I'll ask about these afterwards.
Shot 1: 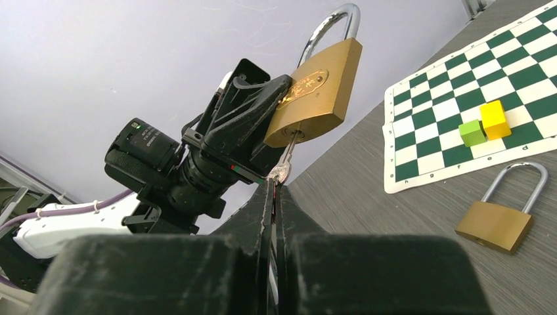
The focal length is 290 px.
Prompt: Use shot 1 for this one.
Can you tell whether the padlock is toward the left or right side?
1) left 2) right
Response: 2)

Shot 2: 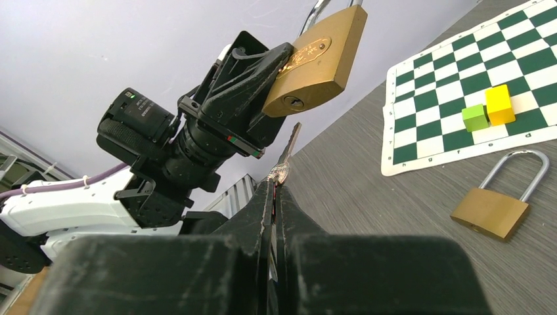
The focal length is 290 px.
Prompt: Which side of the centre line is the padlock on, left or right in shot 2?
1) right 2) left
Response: 1)

